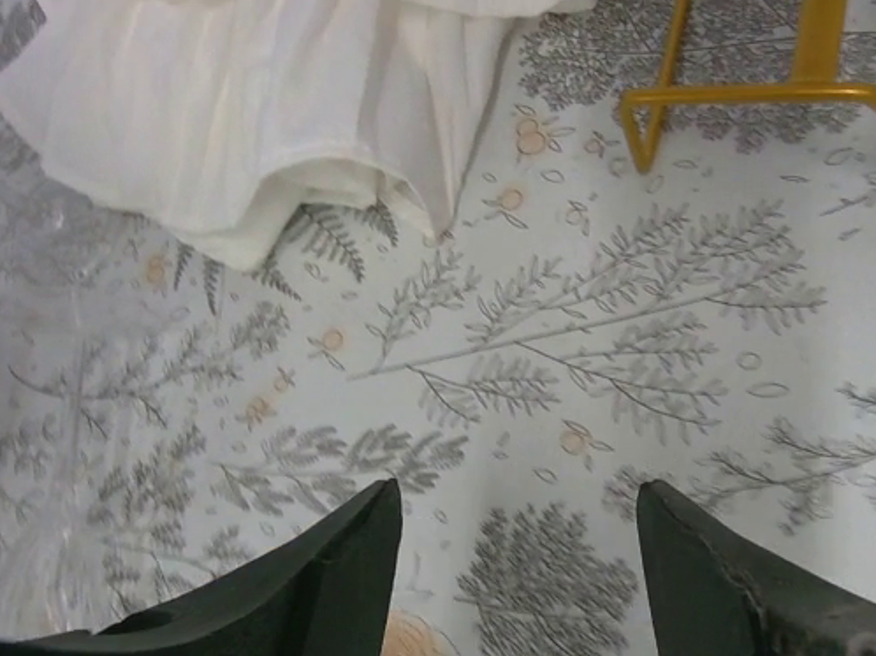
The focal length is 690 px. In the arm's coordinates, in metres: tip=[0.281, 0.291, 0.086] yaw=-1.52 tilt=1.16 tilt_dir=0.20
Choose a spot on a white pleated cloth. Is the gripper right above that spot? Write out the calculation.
White pleated cloth: pixel (206, 108)
Spot straight below the gripper: (603, 531)
Gap right in the picture ~ -0.154 m
Gap up in the picture ~ 0.176 m
Picture right, in the arm's axes = (cos(yaw), sin(yaw)) = (cos(-1.52), sin(-1.52)) = (0.051, -0.999)
Picture up, in the arm's axes = (-sin(yaw), cos(yaw)) = (0.999, 0.051)
Move = gap right * picture right + gap up * picture up = -0.154 * (0.051, -0.999) + 0.176 * (0.999, 0.051) = (0.168, 0.163) m
Goal = tip + move = (0.281, 0.291) + (0.168, 0.163) = (0.449, 0.454) m
Distance to move = sqrt(0.168**2 + 0.163**2) = 0.234 m
Lined up (within 0.02 m)? 0.234 >= 0.02, so no
